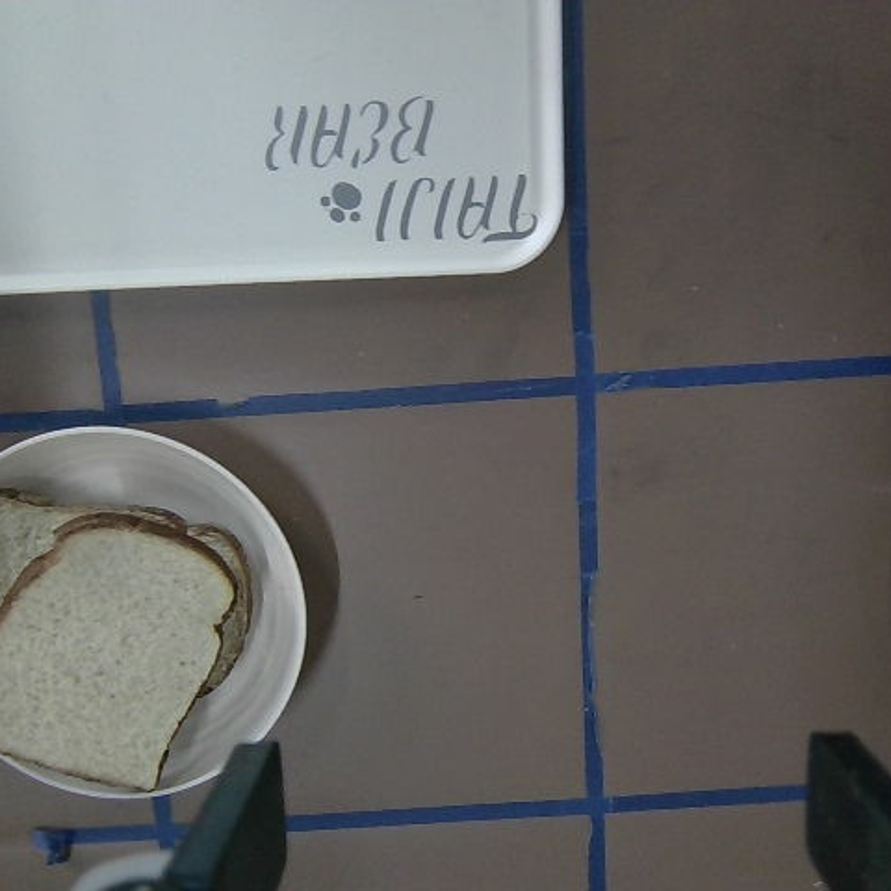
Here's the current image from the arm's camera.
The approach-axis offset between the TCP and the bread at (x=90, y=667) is 25.6 centimetres.
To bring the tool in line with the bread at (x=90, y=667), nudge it left.
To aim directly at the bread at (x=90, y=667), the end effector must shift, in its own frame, down.
